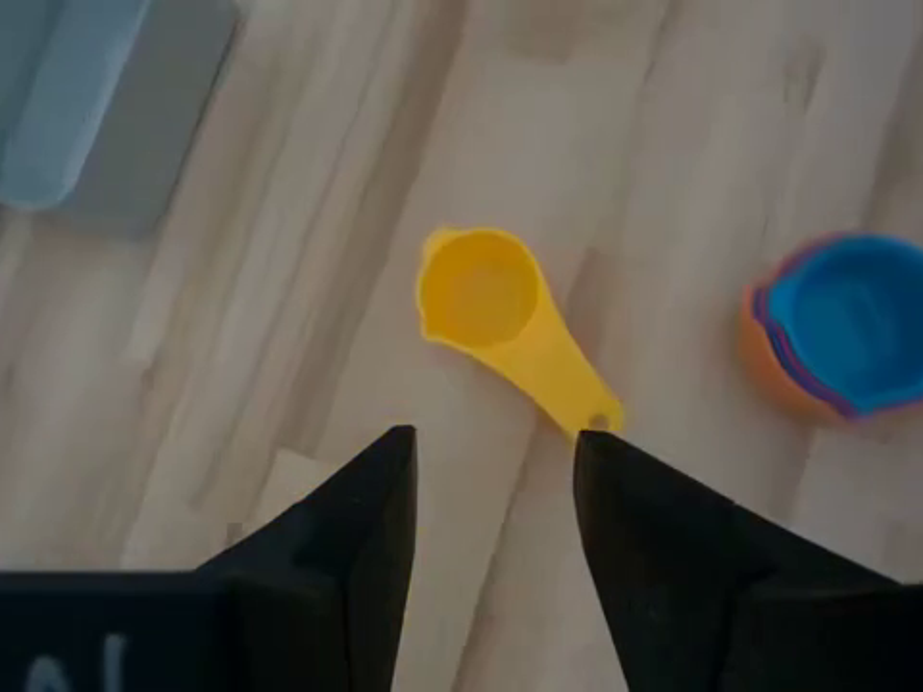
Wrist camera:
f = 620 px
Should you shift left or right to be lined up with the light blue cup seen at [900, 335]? Right
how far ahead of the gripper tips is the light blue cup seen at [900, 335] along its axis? 6.9 inches
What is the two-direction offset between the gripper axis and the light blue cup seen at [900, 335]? 7.8 inches to the right / 1.4 inches down
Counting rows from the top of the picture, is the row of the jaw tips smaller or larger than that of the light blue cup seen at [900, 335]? Larger
